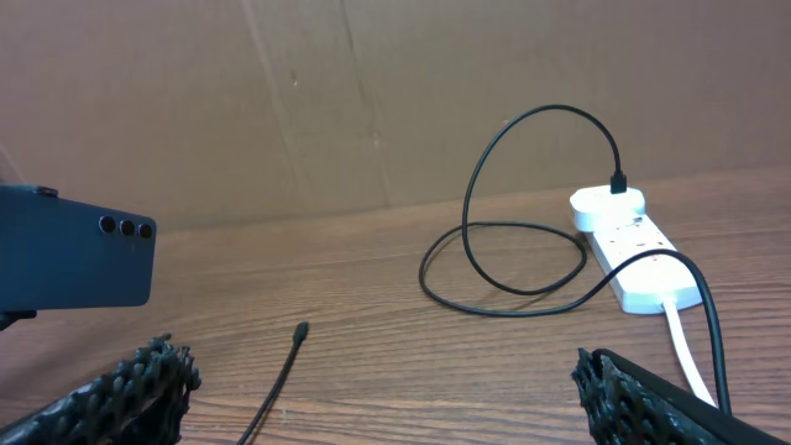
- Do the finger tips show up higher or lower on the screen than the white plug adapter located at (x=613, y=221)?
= lower
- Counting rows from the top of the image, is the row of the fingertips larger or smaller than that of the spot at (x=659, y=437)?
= smaller
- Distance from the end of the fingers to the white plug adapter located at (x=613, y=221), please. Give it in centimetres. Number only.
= 38.8
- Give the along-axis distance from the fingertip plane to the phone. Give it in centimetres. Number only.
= 17.5
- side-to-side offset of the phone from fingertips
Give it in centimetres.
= 22.5 left
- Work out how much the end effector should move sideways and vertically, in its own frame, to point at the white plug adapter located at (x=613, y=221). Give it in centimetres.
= 22.4 right; 9.9 down
